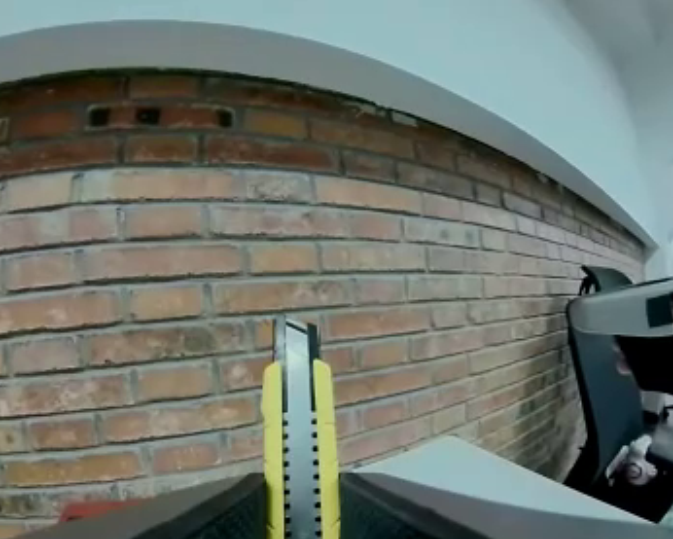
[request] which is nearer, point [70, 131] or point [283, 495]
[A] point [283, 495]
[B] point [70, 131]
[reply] A
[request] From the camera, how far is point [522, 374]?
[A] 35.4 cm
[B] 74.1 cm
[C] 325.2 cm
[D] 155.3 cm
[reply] B
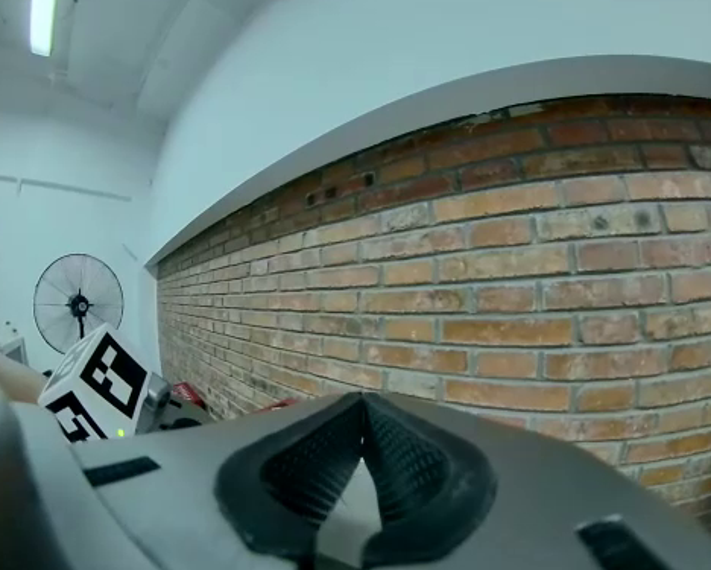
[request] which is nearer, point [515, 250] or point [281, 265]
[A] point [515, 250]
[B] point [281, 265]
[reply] A
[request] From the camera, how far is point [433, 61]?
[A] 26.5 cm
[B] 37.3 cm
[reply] A
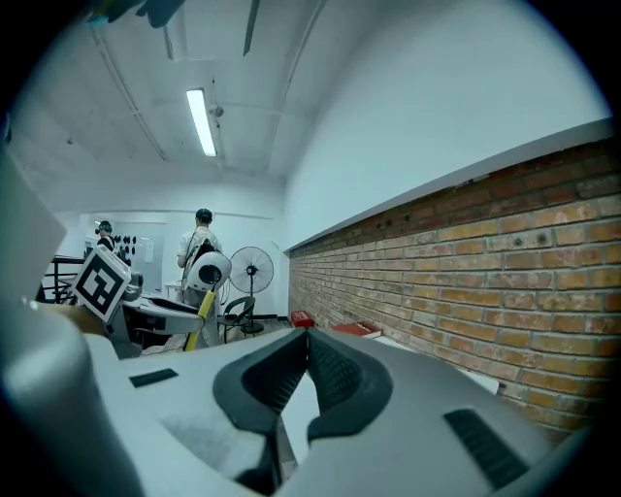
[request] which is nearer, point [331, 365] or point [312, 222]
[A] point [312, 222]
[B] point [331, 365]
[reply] B
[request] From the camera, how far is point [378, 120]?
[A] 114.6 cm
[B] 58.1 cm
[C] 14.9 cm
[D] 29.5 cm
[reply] B
